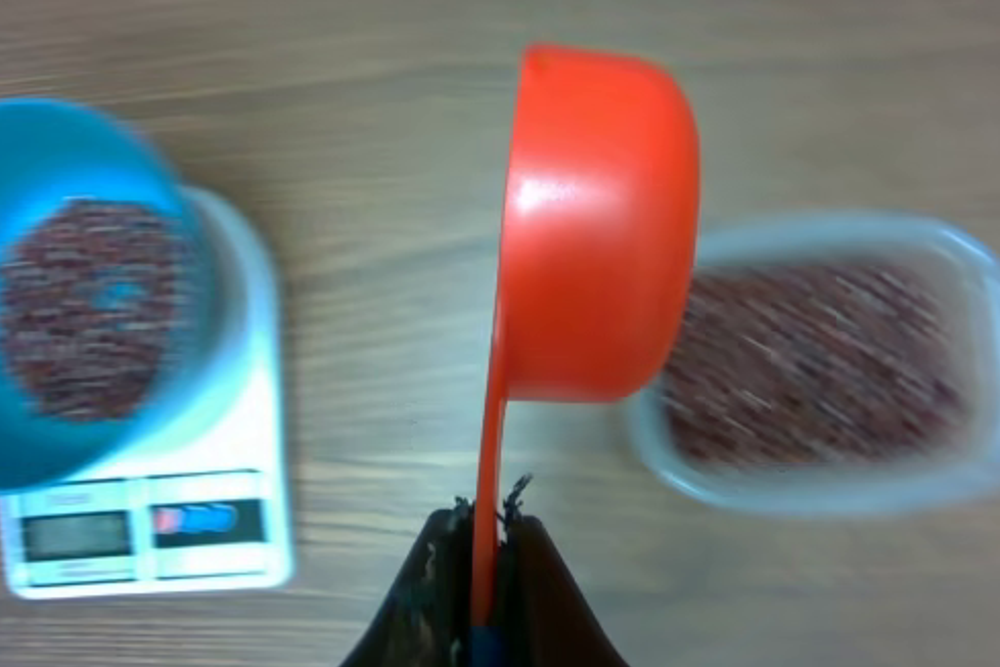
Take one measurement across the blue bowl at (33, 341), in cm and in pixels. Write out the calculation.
Real span ≈ 16.5 cm
Endpoints: (33, 101), (33, 485)
Span in pixels = 485 - 101 = 384 px
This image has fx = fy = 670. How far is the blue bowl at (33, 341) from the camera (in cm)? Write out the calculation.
Distance from the camera = focal length · real span / span in pixels = 670 · 16.5 / 384 = 28.8 cm
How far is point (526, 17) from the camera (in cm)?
37.7
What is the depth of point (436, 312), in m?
0.364
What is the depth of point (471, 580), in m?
0.074
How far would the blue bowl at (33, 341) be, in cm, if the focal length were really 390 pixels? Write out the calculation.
Distance from the camera = focal length · real span / span in pixels = 390 · 16.5 / 384 = 16.8 cm
